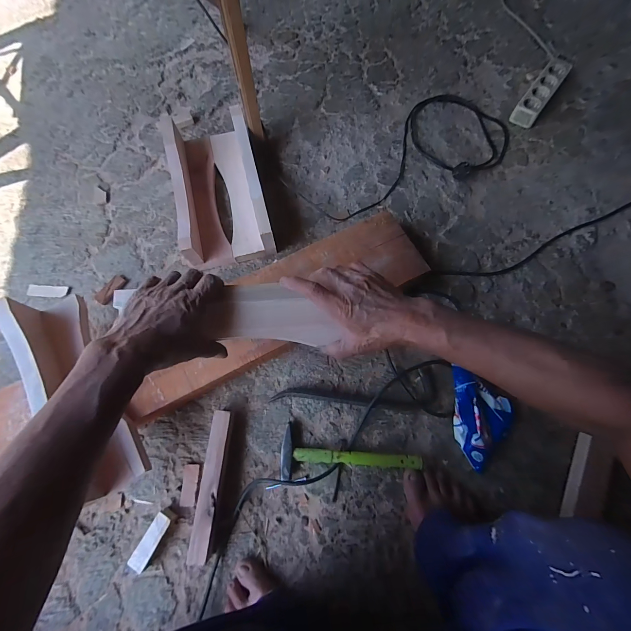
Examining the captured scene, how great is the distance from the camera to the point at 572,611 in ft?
0.516

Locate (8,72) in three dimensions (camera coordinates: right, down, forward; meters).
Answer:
(-0.796, -0.630, 0.799)

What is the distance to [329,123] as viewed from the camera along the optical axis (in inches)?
29.89

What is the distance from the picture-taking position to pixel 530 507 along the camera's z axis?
0.509m

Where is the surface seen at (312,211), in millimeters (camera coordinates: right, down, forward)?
(-7, -233, 687)

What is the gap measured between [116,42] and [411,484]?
1.287 metres

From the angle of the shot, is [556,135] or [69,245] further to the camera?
[556,135]

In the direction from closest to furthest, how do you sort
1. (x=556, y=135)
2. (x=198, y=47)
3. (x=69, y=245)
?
(x=69, y=245) → (x=556, y=135) → (x=198, y=47)

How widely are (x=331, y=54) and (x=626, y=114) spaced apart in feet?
2.441

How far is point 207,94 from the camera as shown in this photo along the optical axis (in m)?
0.793

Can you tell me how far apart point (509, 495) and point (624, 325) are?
1.329 ft

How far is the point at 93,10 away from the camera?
879 mm

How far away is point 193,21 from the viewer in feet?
2.838

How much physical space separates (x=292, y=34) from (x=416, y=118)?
43.2 centimetres

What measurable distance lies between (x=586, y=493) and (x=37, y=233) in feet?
3.734

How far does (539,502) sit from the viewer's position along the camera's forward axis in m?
0.512

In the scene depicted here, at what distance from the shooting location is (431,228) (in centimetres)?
66.9

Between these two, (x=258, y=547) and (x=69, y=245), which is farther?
(x=69, y=245)

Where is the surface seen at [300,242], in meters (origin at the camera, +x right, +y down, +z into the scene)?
(-0.033, -0.158, 0.664)

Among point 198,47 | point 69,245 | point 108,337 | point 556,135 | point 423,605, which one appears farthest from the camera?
point 198,47

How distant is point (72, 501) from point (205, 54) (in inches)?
41.17

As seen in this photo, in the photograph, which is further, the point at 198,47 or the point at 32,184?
the point at 198,47

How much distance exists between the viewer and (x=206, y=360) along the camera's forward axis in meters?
0.524
